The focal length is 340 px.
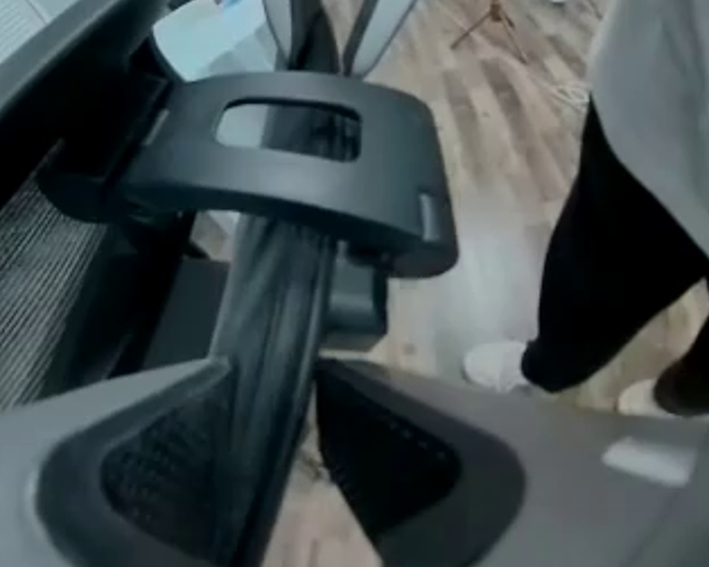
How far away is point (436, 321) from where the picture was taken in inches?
47.82

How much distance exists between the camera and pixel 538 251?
4.039ft

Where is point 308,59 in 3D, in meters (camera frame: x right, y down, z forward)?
(-0.020, -0.125, 0.165)

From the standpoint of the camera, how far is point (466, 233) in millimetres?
1320

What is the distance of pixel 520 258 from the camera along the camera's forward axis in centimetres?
123.9

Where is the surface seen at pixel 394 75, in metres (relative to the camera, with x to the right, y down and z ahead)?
(0.294, -1.201, 1.823)

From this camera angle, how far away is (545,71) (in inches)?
61.84

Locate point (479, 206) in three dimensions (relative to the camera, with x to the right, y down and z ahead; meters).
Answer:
(0.502, -0.284, 1.357)

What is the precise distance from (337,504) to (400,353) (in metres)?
0.509

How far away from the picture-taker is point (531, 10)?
5.997 ft

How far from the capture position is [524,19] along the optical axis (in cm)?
180.0

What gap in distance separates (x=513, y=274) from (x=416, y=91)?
1136 millimetres

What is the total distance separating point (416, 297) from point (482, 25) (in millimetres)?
1876

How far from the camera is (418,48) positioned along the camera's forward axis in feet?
6.216

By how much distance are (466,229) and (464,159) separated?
35.9 cm

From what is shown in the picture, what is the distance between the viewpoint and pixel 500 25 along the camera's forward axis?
5.973 feet
